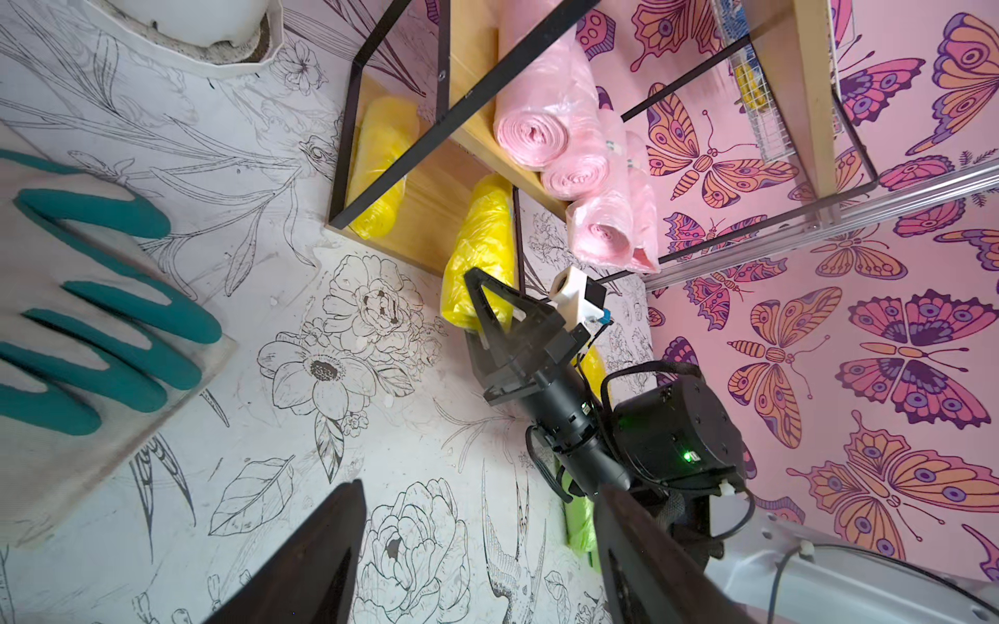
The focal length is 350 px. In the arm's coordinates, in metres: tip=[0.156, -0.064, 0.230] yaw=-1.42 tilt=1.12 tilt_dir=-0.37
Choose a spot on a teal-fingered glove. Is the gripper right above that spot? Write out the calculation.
Teal-fingered glove: pixel (107, 323)
Spot straight below the gripper: (245, 488)
Offset right in the image ≈ -0.093 m
Offset up in the image ≈ 0.075 m
Image right, in the arm's axes = (cos(yaw), sin(yaw)) = (cos(-1.42), sin(-1.42)) = (0.150, -0.989)
Image up, in the arm's axes = (-sin(yaw), cos(yaw)) = (0.989, 0.150)
Move = offset right × image right + offset up × image up = -0.093 × (0.150, -0.989) + 0.075 × (0.989, 0.150) = (0.060, 0.103) m
New position = tip + move = (0.156, -0.064) + (0.060, 0.103) = (0.216, 0.039) m
Length of the move = √(0.060² + 0.103²) = 0.119 m
Lined up (within 0.02 m)? 0.119 ≥ 0.02, so no
